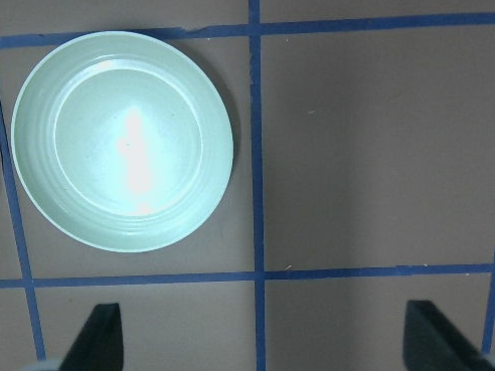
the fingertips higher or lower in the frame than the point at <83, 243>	lower
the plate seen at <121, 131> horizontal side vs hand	left
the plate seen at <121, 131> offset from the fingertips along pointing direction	11.2 in
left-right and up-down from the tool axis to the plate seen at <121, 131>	left by 4.6 in / up by 1.7 in
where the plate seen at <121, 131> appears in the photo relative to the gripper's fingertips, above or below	above
